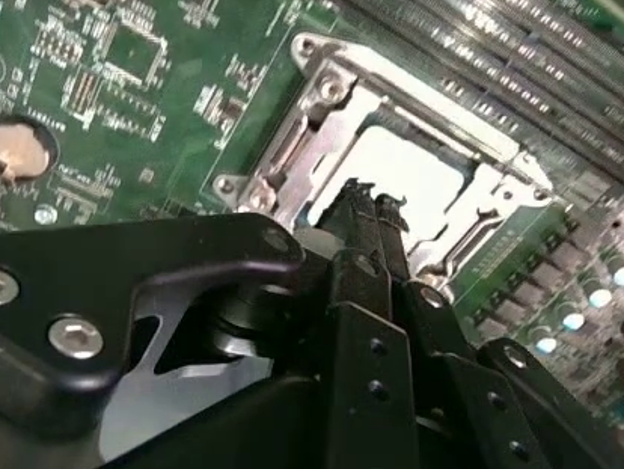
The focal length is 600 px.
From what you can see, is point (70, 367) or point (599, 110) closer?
point (70, 367)

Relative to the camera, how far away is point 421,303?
4.71 inches

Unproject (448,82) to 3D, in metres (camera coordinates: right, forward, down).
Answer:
(0.042, 0.186, -0.047)

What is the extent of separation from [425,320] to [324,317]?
24 mm

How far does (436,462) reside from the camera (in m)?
0.083

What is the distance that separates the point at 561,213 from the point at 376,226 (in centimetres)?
9.8

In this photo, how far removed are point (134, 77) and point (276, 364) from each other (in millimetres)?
121

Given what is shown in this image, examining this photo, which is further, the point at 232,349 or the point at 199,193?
the point at 199,193

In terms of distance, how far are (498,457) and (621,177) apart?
15.0cm

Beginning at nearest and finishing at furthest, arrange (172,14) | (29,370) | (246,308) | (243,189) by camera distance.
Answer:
(29,370) → (246,308) → (172,14) → (243,189)

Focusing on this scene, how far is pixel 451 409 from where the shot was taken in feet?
0.298

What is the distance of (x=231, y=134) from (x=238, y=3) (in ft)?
0.137

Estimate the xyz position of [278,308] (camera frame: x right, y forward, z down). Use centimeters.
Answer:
(-0.6, 10.9, 1.3)

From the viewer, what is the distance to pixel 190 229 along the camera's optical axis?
0.332 ft

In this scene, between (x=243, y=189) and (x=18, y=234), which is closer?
(x=18, y=234)

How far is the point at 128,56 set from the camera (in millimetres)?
189

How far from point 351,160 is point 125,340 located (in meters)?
0.132

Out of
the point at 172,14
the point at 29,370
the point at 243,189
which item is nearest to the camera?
the point at 29,370

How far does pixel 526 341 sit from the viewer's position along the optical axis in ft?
0.792

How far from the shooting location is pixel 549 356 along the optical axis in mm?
246

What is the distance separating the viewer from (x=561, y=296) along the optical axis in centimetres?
22.9

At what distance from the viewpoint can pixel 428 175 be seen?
7.75 inches

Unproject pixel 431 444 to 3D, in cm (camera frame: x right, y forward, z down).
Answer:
(1.8, 8.7, 3.1)
